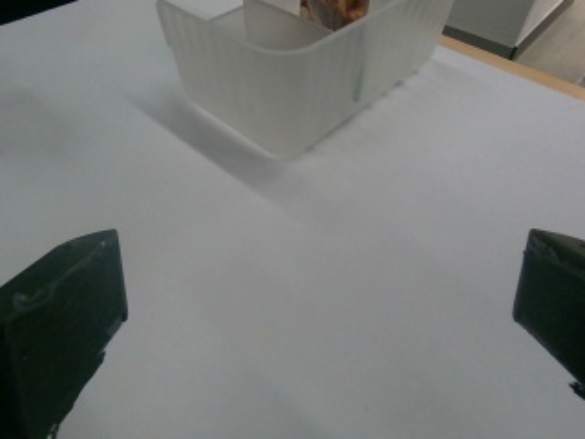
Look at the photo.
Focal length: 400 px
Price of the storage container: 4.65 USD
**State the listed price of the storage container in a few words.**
4.65 USD

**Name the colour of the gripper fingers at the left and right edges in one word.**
Black

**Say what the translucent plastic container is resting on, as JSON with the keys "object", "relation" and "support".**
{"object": "translucent plastic container", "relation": "on", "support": "white table surface"}

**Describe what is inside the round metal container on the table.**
The container on the table isn't round metal; it is an angular, translucent plastic one, with a brown item partly visible in it.

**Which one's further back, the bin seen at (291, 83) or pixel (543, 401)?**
The bin seen at (291, 83).

